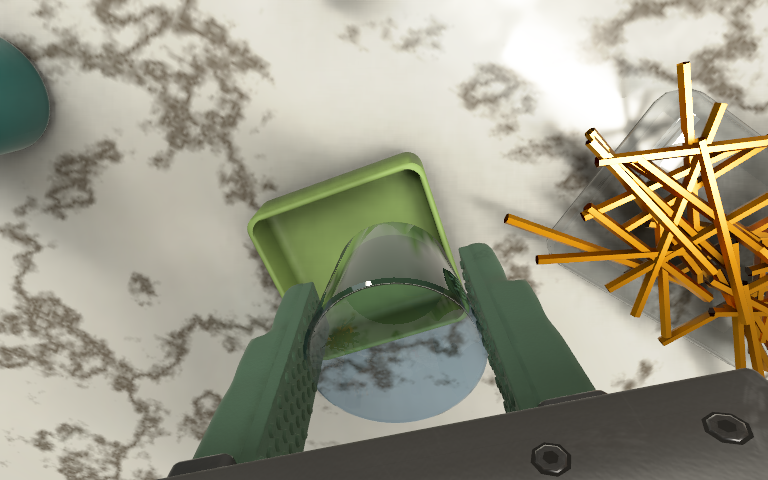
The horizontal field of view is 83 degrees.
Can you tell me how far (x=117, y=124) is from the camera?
8.50 inches

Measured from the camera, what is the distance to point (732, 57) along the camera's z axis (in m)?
0.202

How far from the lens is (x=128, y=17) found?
0.197m

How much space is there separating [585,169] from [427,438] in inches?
7.90

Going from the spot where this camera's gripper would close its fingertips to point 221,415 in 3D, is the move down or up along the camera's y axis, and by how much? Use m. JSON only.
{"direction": "down", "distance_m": 0.022}

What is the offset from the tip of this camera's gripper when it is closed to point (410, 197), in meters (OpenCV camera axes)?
(0.011, -0.039, 0.075)

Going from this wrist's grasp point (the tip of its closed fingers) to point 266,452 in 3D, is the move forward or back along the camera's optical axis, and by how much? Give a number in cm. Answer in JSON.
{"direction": "back", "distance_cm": 6.3}

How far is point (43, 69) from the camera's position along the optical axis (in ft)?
0.676

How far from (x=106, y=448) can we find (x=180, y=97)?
0.255 meters

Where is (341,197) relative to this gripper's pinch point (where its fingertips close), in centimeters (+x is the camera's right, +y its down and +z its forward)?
(-2.5, -3.9, 7.5)

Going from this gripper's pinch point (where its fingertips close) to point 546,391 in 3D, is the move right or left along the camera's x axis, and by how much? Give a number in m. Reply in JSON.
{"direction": "right", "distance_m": 0.027}

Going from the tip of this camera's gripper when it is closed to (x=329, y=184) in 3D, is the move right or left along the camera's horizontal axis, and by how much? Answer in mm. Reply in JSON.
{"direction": "left", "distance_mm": 29}

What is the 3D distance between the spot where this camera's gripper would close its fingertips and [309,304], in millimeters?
30

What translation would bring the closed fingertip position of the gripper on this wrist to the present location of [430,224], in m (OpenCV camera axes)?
(0.022, -0.025, 0.081)

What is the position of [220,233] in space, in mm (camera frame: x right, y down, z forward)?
(-90, -4, 239)

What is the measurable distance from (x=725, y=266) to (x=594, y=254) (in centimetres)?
6.4

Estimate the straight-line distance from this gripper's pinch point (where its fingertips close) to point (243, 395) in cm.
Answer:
6.5

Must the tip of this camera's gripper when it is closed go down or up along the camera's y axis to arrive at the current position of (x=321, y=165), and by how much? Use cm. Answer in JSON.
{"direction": "up", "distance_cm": 5.6}

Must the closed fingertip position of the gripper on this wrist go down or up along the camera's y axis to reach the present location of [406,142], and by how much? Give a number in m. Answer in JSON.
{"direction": "up", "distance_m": 0.066}

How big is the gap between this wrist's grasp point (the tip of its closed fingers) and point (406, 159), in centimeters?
7.4
